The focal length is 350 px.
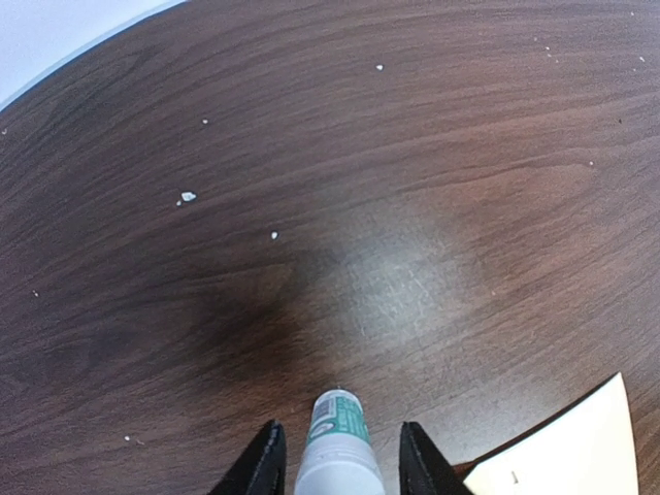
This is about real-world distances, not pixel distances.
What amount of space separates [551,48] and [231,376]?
1.030ft

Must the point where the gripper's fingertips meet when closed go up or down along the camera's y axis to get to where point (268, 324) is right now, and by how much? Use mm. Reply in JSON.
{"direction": "up", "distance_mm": 21}

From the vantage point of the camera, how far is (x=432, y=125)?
0.186 m

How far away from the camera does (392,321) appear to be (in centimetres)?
16.7

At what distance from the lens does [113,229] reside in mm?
173

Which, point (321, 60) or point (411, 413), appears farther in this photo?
point (321, 60)

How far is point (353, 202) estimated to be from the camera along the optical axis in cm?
17.7

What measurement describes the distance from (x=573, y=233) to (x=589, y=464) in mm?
146

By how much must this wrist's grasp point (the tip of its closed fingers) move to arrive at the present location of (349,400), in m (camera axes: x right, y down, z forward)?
(0.004, 0.014, 0.061)

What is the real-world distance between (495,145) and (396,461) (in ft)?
0.589

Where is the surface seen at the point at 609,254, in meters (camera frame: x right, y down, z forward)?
(0.172, -0.003, 0.175)

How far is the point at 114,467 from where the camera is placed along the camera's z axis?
0.490 ft

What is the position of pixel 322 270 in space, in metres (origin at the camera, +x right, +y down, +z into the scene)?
(-0.008, 0.006, 0.171)

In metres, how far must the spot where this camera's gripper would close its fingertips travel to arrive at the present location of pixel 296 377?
0.073

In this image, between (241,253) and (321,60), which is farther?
(321,60)

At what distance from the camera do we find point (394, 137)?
0.184 m

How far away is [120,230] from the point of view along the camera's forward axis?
17.3 centimetres

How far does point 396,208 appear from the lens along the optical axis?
0.580 ft

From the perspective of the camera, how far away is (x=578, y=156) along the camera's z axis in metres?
0.186

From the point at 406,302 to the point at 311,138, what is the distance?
0.101m

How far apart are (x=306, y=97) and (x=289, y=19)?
7.4 centimetres

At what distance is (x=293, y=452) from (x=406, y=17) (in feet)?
0.847

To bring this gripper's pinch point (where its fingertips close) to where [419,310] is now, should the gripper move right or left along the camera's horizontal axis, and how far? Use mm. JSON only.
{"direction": "right", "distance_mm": 39}

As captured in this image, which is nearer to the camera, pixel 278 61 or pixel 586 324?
pixel 586 324

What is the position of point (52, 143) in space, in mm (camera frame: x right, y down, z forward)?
(-209, -83, 184)
